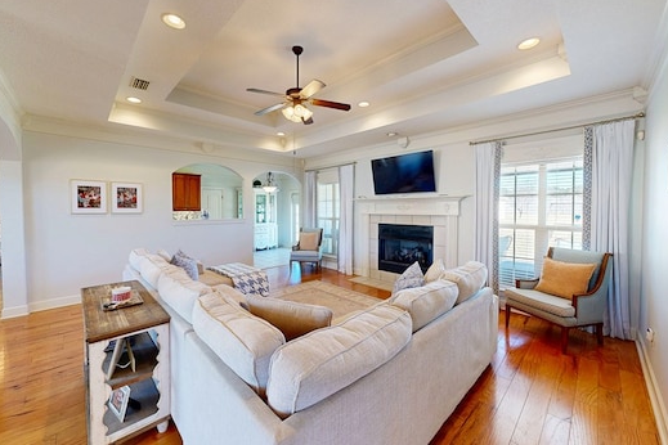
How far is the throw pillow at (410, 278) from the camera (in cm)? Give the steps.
Edges: (393, 285), (424, 274)
Real size ≈ 25.0 cm
Size in pixels = √((424 − 393)² + (285 − 274)²) = 33 px
Focal length ≈ 290 px
Depth = focal length × real size ÷ size in pixels = 290 × 25.0 ÷ 33 = 219.7 cm
